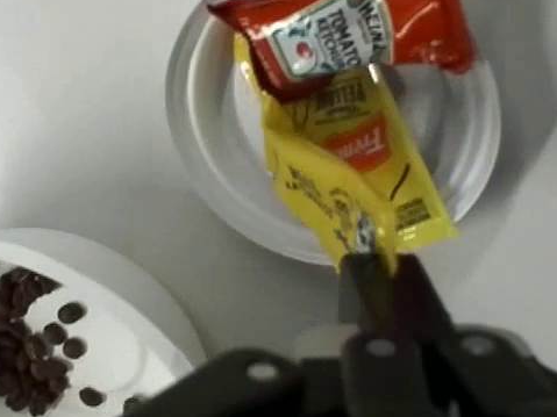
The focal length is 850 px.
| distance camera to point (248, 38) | 22.2 cm |
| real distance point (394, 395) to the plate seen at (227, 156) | 15.7 cm |
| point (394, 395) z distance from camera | 11.3 cm |
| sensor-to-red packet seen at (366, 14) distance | 21.4 cm |
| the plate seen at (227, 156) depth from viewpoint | 26.1 cm |
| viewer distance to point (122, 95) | 26.6 cm |
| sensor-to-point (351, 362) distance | 12.5 cm |
